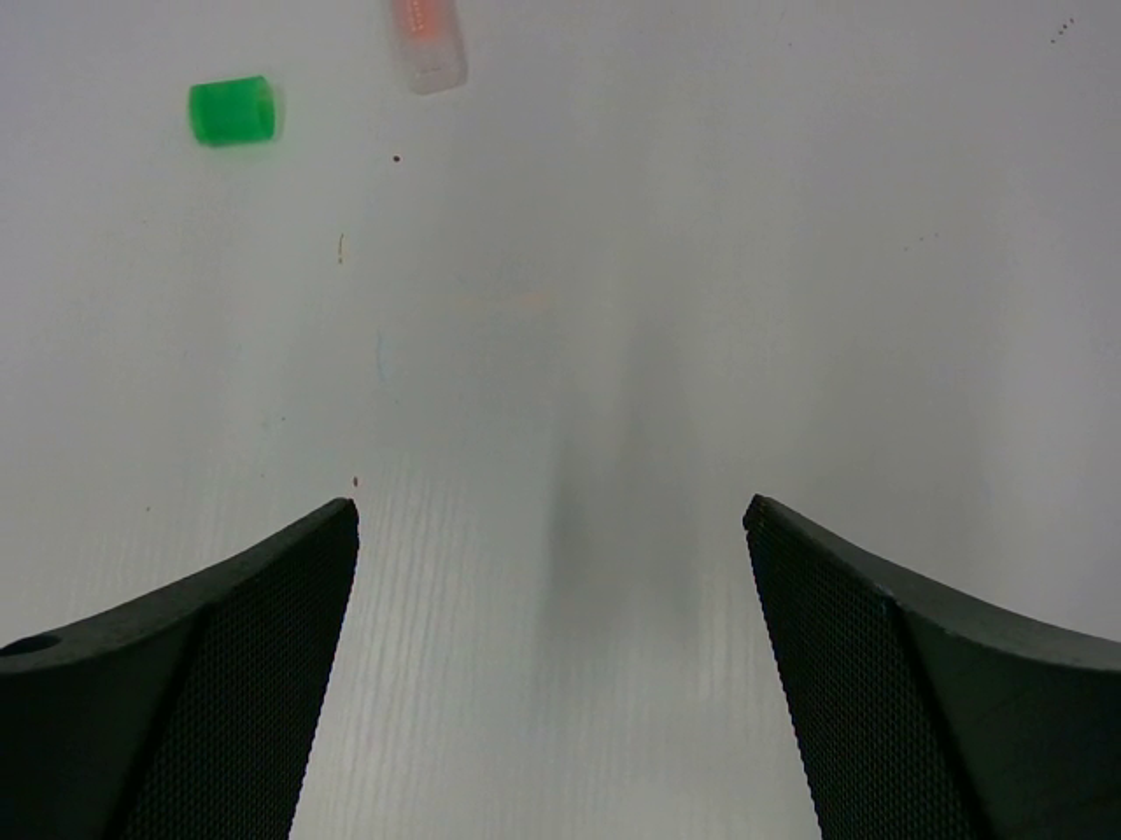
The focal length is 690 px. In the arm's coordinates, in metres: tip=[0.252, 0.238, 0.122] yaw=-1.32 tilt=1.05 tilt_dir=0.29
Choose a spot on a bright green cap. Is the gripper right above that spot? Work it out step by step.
Bright green cap: at (232, 112)
Going straight down, the gripper lands at: (572, 530)
Gap right in the image ≈ -0.140 m
Gap up in the image ≈ 0.174 m
Image right, in the arm's axes = (cos(yaw), sin(yaw)) = (cos(-1.32), sin(-1.32)) = (0.248, -0.969)
Image up, in the arm's axes = (-sin(yaw), cos(yaw)) = (0.969, 0.248)
Move = gap right × image right + gap up × image up = -0.140 × (0.248, -0.969) + 0.174 × (0.969, 0.248) = (0.134, 0.179) m
Goal = tip + move = (0.252, 0.238) + (0.134, 0.179) = (0.386, 0.417) m
Distance to move = √(0.134² + 0.179²) = 0.224 m
Lined up (within 0.02 m)? 0.224 ≥ 0.02, so no
